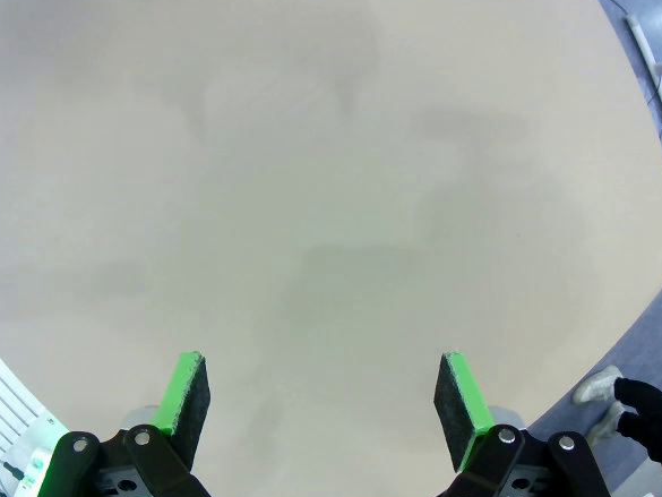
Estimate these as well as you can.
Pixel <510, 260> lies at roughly 30 centimetres from the camera.
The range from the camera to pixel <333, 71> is 25 centimetres.
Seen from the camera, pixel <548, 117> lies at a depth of 28 centimetres.
